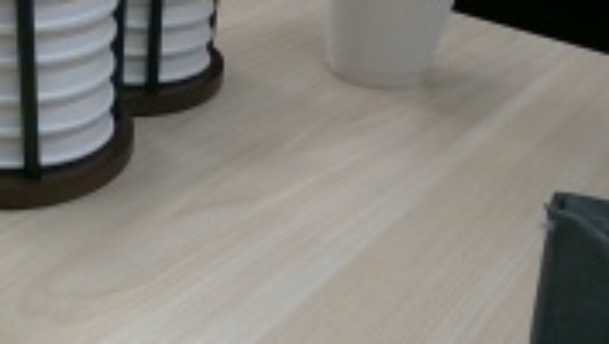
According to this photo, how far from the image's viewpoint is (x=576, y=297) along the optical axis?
9.7cm

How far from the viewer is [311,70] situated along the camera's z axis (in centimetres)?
43.5

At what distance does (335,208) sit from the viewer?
320 mm

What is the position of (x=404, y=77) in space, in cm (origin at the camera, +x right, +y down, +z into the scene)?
(5.4, -5.3, 42.9)

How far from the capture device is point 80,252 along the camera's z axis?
0.881 feet

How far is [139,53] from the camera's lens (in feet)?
1.142

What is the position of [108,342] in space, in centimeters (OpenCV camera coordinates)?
(-6.3, 5.5, 23.4)

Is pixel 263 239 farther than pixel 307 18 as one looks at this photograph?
No

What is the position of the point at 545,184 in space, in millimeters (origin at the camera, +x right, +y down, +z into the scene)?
(109, 6, 363)

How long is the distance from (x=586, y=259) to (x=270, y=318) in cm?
17.3

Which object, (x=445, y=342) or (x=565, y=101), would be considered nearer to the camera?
(x=445, y=342)

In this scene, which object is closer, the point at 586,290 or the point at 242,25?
the point at 586,290

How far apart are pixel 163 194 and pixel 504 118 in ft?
0.651

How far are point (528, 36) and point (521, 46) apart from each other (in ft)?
0.075

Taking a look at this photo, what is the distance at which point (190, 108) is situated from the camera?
14.76 inches

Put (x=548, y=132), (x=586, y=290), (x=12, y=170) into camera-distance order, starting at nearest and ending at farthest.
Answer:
(x=586, y=290) < (x=12, y=170) < (x=548, y=132)

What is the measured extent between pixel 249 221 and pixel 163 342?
0.076 meters

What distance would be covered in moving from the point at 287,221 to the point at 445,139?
117 millimetres

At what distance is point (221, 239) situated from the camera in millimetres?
291

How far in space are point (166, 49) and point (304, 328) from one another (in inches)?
6.48

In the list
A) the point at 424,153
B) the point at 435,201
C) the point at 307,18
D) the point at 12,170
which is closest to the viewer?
the point at 12,170

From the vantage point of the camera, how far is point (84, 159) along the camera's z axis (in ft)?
0.985

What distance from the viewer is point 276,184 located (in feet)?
1.082
